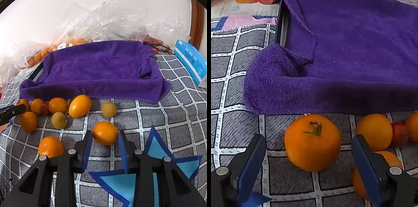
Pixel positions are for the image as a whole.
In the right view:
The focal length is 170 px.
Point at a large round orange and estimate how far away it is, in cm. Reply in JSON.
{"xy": [313, 142], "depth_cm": 10.9}
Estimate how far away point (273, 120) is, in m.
0.148
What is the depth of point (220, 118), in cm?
13.8
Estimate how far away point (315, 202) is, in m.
0.112
